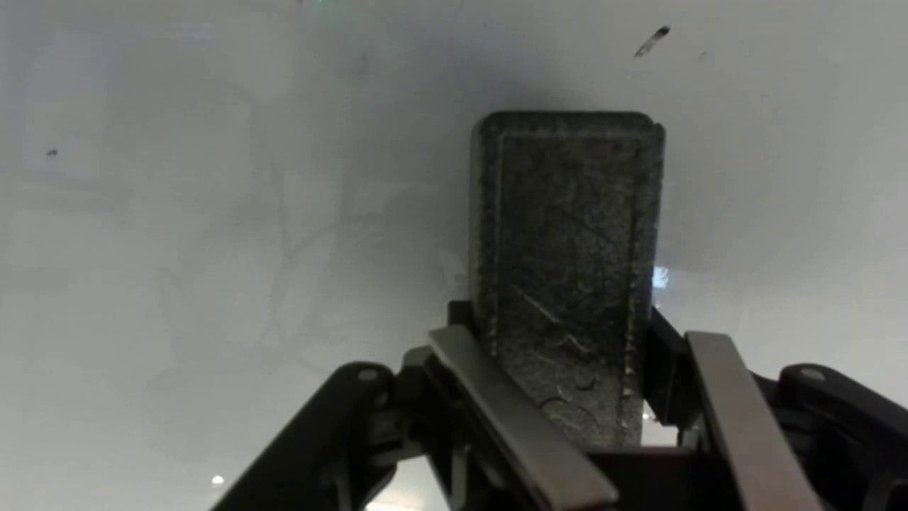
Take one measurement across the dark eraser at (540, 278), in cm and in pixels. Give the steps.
Actual size: about 4.9 cm
Endpoints: (469, 277), (652, 280)
Apparent size = sqrt((652 - 469)^2 + (280 - 277)^2) = 183 px
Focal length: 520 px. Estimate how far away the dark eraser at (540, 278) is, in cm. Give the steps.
Depth = focal length * actual size / apparent size = 520 * 4.9 / 183 = 13.9 cm
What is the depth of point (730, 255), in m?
0.196
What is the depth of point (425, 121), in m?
0.185
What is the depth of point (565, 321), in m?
0.142
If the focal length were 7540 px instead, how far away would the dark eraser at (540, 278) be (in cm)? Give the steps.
Depth = focal length * actual size / apparent size = 7540 * 4.9 / 183 = 201.9 cm
